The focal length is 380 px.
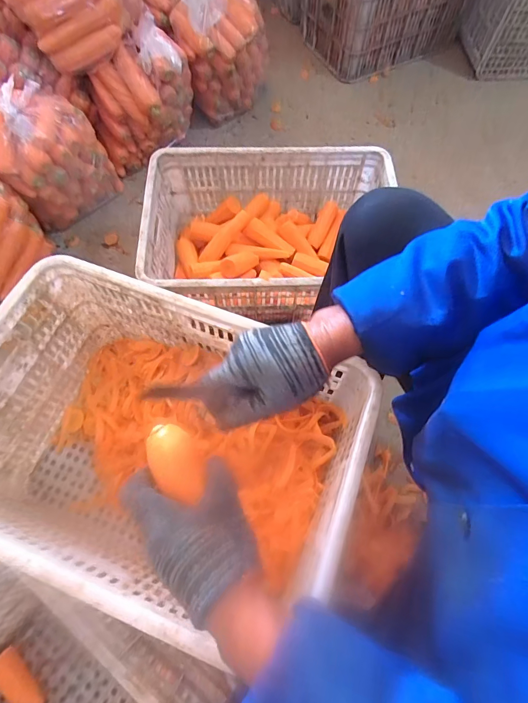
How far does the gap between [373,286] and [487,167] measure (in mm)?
1344

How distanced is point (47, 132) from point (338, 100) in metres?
0.963

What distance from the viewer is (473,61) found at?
1430mm

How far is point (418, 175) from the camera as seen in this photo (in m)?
1.353

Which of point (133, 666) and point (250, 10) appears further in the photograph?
point (250, 10)

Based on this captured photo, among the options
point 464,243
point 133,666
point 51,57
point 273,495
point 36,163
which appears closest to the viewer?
point 464,243

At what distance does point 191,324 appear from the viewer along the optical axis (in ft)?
2.202

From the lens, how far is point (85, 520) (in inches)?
29.30

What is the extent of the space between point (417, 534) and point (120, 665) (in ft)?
1.737

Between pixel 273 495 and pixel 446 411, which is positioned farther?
pixel 273 495

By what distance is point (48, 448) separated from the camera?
2.710ft

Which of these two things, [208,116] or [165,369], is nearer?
[165,369]

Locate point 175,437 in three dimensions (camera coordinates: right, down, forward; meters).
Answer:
(-0.080, 0.078, 0.346)

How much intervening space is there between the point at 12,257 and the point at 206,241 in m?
0.458

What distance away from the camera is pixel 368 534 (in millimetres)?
728

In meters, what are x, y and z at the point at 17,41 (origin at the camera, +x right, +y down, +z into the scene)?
(-0.598, -0.754, 0.917)

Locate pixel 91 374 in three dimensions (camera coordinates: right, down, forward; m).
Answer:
(-0.380, 0.051, 0.840)

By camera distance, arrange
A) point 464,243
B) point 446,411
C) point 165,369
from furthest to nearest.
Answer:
point 165,369 > point 464,243 > point 446,411

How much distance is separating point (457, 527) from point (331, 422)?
459mm

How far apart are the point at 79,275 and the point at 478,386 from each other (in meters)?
0.655

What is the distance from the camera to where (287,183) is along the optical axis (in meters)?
0.903

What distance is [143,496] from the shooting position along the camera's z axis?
32.3 centimetres

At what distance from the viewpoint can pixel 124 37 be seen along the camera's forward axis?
95.8cm
